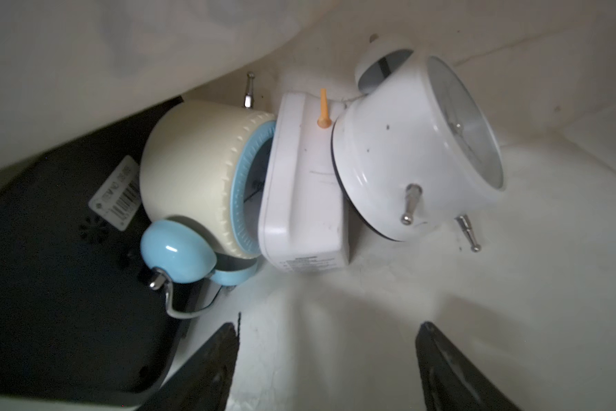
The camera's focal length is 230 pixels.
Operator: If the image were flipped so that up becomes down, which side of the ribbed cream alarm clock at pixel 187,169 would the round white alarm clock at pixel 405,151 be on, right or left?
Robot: Right
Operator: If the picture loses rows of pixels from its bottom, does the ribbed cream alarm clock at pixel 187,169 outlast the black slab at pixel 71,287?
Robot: Yes
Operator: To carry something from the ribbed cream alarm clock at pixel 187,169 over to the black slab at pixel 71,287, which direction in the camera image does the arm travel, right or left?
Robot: Left
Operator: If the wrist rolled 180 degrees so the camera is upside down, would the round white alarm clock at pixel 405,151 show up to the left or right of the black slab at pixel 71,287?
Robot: Left
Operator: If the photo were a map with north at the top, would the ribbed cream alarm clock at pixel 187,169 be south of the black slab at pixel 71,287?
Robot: No
